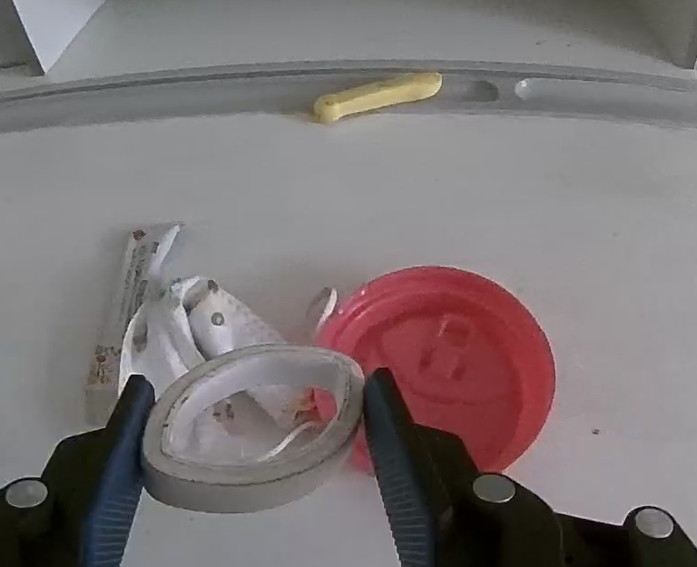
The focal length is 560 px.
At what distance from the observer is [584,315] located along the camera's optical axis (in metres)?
0.22

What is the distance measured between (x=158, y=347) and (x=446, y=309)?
0.356 ft

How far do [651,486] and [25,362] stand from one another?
0.26m

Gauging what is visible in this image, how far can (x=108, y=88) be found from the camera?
333 millimetres

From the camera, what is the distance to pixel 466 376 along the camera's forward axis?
20.2cm

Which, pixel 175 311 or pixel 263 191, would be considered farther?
pixel 263 191

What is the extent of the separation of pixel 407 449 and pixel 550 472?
110 millimetres

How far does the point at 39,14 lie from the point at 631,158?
16.18 inches

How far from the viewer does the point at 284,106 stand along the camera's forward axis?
307 millimetres

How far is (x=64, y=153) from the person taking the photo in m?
0.29

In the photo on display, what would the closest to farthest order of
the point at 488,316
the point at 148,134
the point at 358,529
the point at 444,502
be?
the point at 444,502 < the point at 358,529 < the point at 488,316 < the point at 148,134

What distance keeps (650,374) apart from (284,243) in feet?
0.55

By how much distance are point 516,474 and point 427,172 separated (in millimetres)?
150

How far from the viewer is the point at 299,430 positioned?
0.605 feet

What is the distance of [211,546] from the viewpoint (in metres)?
0.17

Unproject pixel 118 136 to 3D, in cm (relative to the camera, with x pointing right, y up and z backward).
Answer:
(-13.3, 8.6, -29.9)

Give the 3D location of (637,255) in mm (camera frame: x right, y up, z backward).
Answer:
(135, 10, -235)

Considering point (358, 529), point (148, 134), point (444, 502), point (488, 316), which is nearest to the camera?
point (444, 502)

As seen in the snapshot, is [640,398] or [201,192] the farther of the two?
[201,192]

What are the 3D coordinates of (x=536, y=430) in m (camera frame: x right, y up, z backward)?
(0.064, -0.049, -0.176)

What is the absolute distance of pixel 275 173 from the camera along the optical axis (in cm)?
27.4

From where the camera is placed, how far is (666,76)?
1.041 ft

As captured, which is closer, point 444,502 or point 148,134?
point 444,502
